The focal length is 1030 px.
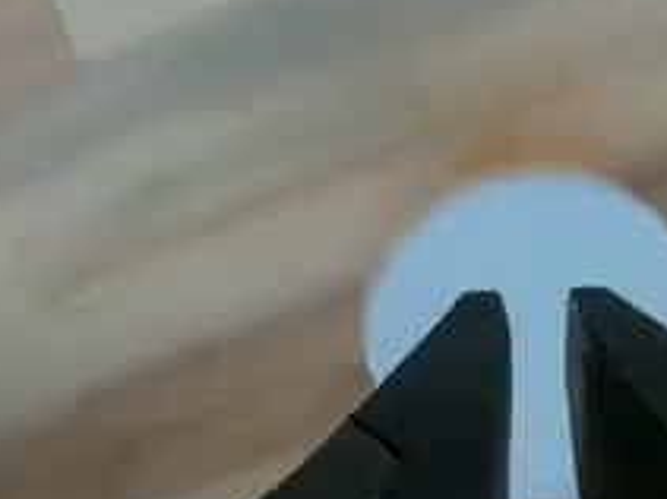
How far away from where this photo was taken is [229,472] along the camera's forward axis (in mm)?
218

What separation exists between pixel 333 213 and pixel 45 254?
0.192 feet

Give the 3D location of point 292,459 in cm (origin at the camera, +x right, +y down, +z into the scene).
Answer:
(-0.8, 4.2, 21.5)

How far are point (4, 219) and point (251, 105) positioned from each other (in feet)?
0.181

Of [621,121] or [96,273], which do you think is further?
[96,273]

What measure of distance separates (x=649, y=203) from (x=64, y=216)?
0.114 metres

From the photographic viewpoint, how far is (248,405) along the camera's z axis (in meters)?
0.213

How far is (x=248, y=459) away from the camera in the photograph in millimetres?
216

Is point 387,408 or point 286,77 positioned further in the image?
point 286,77

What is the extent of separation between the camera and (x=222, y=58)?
0.196 meters

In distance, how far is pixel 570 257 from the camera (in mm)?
127

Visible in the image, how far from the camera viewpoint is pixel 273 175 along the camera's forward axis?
0.656 feet

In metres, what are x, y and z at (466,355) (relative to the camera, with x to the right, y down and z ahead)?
(0.011, 0.009, 0.087)

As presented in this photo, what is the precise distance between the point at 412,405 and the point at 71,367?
15.1 cm

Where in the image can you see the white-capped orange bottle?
(542, 323)

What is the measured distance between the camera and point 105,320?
0.213 m

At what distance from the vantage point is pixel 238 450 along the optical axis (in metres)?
0.216

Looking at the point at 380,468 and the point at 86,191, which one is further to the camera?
the point at 86,191
